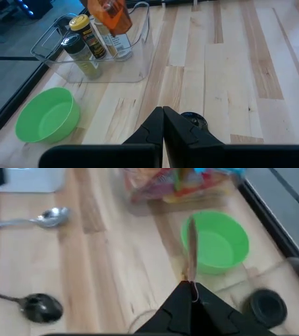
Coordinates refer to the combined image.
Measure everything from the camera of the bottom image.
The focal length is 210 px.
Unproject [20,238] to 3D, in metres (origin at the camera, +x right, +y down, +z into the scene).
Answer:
(-0.214, -0.022, 0.381)

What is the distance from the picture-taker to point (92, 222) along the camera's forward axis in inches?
16.18

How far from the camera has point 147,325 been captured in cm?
6.3

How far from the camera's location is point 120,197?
0.45m

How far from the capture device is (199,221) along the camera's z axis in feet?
1.27

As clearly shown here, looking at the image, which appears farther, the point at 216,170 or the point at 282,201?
the point at 282,201

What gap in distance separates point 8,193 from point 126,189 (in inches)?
9.17

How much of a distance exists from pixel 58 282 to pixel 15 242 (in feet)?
0.36

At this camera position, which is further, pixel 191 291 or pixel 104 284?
pixel 104 284

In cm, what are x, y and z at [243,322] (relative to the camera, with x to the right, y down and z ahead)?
(2.9, 2.1, 6.2)

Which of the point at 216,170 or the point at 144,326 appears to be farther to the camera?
the point at 216,170

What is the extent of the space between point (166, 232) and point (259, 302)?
0.741 feet

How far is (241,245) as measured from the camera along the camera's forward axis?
0.36m

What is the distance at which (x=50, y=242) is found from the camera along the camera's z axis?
1.248 feet

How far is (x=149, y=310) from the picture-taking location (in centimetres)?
32.4

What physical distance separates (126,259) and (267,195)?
76.59 inches

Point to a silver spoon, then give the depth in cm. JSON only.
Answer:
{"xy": [47, 218], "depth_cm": 39.3}

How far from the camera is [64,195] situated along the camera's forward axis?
44.4 centimetres
